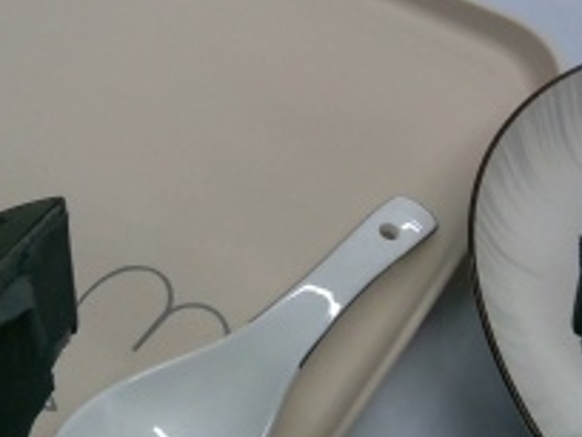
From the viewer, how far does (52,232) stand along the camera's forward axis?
8.8 cm

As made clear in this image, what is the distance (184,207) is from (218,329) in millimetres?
46

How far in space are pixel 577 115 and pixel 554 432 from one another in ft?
0.333

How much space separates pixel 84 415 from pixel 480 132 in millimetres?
160

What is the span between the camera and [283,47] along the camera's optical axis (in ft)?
0.812

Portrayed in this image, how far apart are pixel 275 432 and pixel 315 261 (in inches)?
2.09

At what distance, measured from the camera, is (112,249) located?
0.199 meters

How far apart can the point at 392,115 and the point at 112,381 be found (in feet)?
0.433

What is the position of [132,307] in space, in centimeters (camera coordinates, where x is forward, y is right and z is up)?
(18.8, -4.8, -2.7)

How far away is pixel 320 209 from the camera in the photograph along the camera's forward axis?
0.207 metres

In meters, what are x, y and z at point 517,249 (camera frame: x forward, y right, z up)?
(0.186, 0.067, -0.009)

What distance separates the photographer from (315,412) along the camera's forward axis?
6.77 inches

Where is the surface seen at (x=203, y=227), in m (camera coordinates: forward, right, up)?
(0.203, -0.029, -0.003)

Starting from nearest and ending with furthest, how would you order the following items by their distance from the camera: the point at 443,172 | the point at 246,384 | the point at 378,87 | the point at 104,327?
the point at 246,384
the point at 104,327
the point at 443,172
the point at 378,87

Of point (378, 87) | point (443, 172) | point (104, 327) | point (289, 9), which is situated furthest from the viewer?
point (289, 9)

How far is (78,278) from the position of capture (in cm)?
19.3

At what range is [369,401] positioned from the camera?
0.576ft

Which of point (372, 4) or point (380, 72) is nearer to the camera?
point (380, 72)

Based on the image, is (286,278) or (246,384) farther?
(286,278)

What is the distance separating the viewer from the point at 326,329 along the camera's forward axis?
17.4 cm

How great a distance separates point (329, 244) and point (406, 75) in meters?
0.081

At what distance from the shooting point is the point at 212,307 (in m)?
0.188
